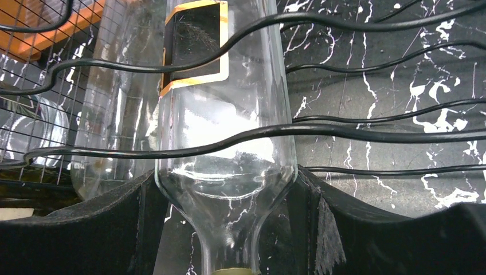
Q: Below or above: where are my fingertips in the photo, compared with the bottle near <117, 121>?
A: below
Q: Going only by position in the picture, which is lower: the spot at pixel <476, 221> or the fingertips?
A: the spot at pixel <476, 221>
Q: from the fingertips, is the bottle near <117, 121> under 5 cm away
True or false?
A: false
